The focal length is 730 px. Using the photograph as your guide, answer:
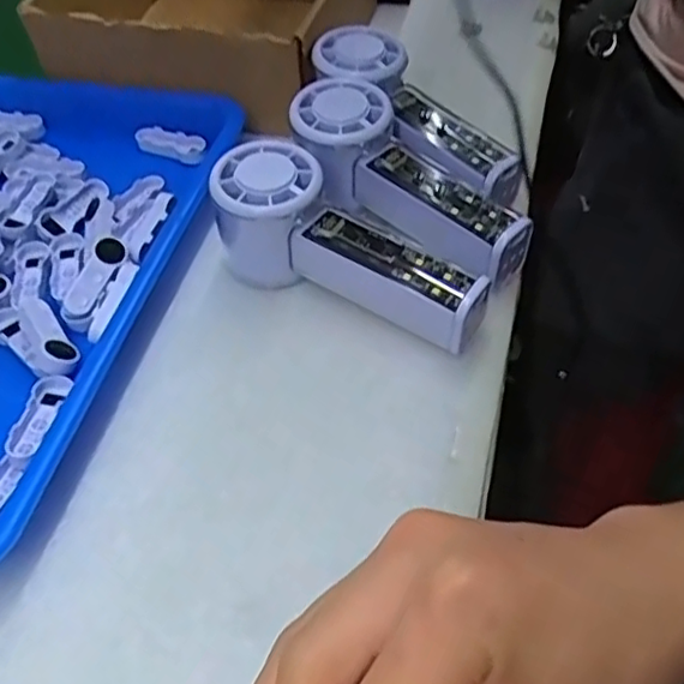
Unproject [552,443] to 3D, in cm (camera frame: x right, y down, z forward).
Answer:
(18.5, 8.9, 64.5)

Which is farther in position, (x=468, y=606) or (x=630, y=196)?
(x=630, y=196)

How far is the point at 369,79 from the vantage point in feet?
1.41

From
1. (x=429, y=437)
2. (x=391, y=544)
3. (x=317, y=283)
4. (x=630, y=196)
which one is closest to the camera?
(x=391, y=544)

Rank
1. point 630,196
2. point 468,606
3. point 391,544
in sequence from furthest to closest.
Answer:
point 630,196 → point 391,544 → point 468,606

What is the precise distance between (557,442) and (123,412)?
1.348ft

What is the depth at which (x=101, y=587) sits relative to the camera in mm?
301

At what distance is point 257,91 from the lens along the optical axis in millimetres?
461

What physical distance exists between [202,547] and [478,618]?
0.15m

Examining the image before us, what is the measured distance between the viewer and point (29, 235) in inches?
16.70

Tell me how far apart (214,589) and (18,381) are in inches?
5.97

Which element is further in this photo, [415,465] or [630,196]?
[630,196]

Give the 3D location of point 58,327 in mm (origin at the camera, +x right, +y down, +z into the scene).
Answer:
(-146, -8, 378)

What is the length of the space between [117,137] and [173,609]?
1.106 feet

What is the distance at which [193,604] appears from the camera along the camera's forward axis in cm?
29.4

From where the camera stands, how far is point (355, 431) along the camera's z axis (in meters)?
0.34

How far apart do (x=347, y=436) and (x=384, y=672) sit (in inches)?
5.96

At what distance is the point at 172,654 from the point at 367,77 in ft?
1.06

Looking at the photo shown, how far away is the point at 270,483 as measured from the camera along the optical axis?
322mm

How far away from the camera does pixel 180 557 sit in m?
0.31

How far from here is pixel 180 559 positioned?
30.6 cm

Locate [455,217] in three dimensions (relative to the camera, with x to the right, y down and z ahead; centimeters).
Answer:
(5.9, -6.4, 38.0)

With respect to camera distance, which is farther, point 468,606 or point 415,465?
point 415,465
